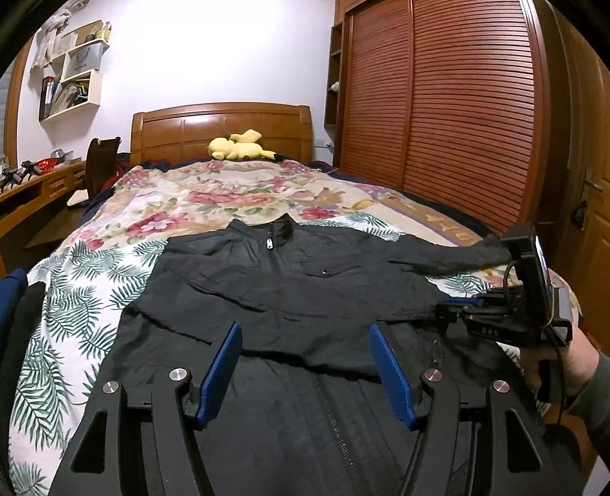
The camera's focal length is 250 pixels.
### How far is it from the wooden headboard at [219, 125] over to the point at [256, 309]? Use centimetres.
168.0

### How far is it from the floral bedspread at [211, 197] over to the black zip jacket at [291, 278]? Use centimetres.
55.9

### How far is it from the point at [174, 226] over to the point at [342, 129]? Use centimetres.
119.2

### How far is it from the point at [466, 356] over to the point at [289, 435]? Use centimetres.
19.3

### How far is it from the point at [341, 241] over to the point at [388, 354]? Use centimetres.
35.9

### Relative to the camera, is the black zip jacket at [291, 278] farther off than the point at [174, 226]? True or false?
False.

